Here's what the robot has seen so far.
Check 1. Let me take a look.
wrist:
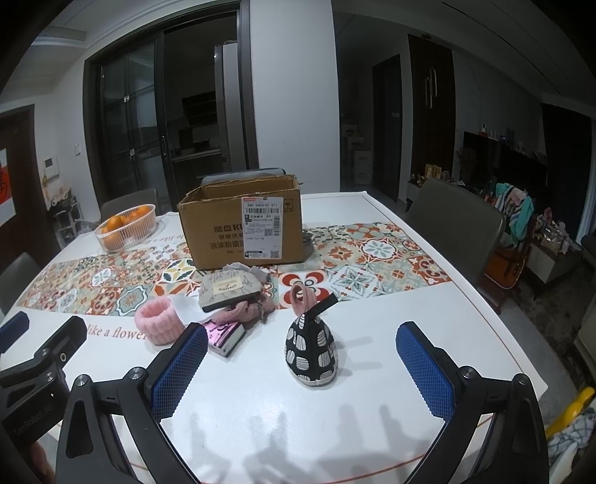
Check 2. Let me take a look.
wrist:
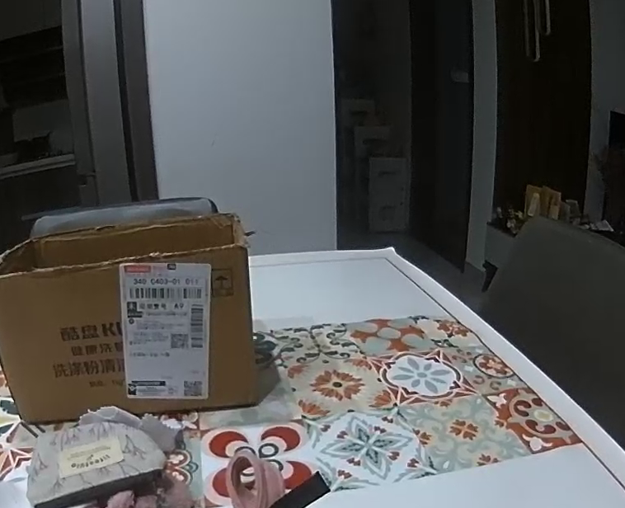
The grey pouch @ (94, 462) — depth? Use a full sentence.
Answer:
The grey pouch @ (94, 462) appears at a camera distance of 308 millimetres.
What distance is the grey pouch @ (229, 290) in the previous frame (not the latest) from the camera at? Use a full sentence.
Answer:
The grey pouch @ (229, 290) in the previous frame (not the latest) appears at a camera distance of 338 millimetres.
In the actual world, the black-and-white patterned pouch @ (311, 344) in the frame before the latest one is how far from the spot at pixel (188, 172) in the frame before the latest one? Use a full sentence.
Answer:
The distance from the black-and-white patterned pouch @ (311, 344) in the frame before the latest one to the spot at pixel (188, 172) in the frame before the latest one is 3776 millimetres.
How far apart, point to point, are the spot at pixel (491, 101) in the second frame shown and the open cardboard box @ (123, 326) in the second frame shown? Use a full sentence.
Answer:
The vector from the spot at pixel (491, 101) in the second frame shown to the open cardboard box @ (123, 326) in the second frame shown has a length of 2705 millimetres.
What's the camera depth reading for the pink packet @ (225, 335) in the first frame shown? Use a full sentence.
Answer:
From where the picture was taken, the pink packet @ (225, 335) in the first frame shown is about 283 millimetres away.
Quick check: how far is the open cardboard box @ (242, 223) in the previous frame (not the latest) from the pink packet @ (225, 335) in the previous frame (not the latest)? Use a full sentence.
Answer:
The distance from the open cardboard box @ (242, 223) in the previous frame (not the latest) to the pink packet @ (225, 335) in the previous frame (not the latest) is 210 millimetres.
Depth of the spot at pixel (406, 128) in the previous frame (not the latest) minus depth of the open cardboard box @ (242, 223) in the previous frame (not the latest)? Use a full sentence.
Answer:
The camera's distance to the spot at pixel (406, 128) in the previous frame (not the latest) is greater than its distance to the open cardboard box @ (242, 223) in the previous frame (not the latest) by 1847 millimetres.
